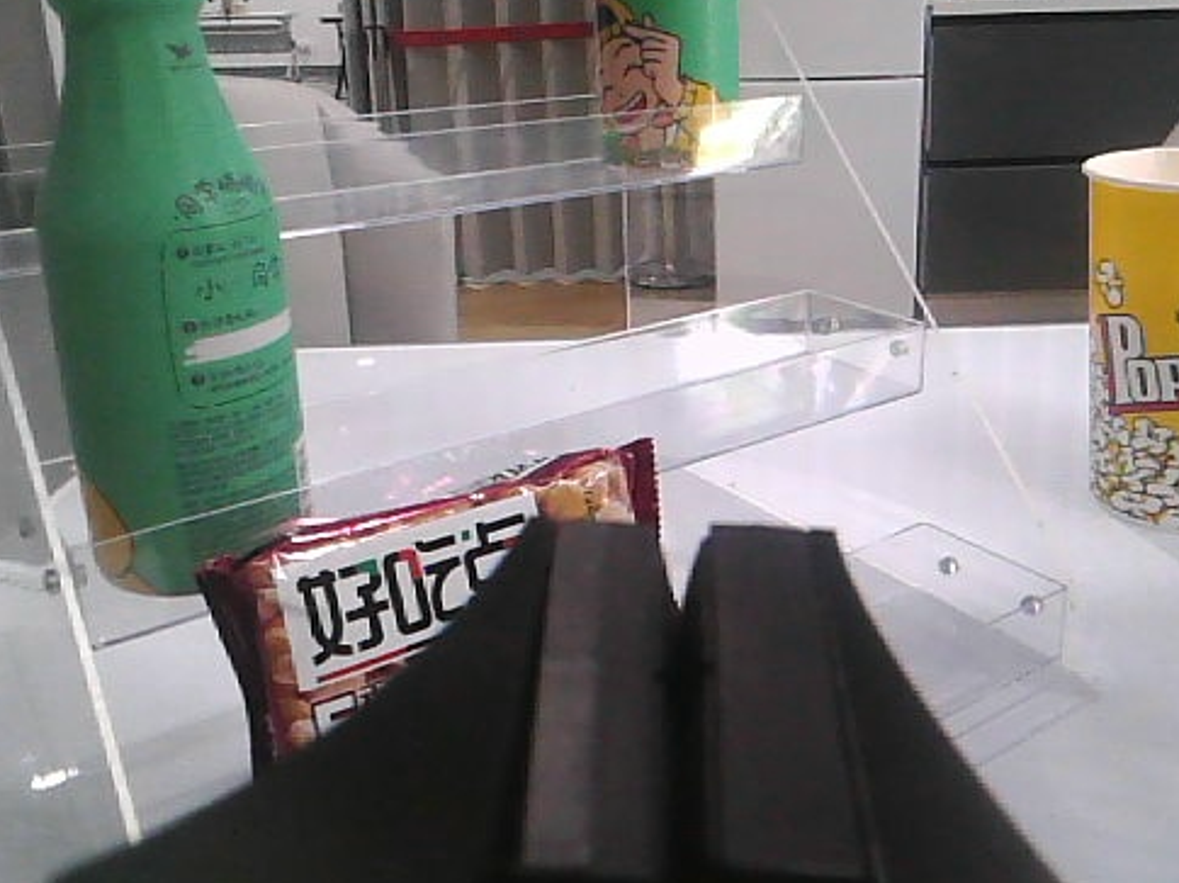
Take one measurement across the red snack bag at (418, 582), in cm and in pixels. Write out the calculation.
True size ~ 13.9 cm
Edge pixels: (234, 665), (656, 477)
Apparent size = sqrt((656 - 234)**2 + (665 - 477)**2) = 462 px
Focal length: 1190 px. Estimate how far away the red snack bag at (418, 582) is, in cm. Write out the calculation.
Depth = focal length * true size / apparent size = 1190 * 13.9 / 462 = 35.8 cm
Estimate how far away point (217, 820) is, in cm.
6.6
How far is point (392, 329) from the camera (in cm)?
143.6
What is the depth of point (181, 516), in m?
0.347
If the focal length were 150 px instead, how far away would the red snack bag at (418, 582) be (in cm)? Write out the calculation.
Depth = focal length * true size / apparent size = 150 * 13.9 / 462 = 4.5 cm
